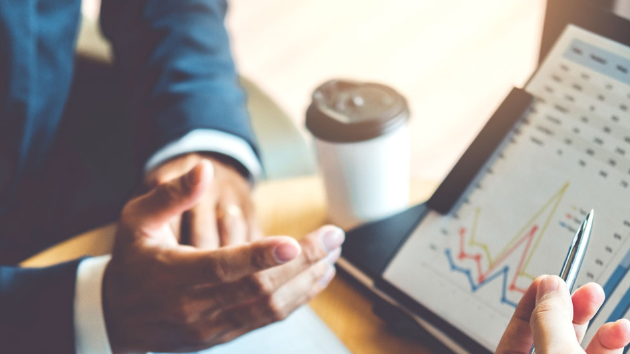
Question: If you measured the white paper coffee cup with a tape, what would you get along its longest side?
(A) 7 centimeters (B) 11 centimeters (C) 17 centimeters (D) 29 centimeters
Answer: B

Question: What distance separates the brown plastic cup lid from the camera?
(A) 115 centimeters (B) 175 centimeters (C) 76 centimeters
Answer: C

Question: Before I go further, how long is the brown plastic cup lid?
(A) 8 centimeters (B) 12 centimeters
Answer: A

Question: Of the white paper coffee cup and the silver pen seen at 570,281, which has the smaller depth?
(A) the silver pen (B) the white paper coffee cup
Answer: A

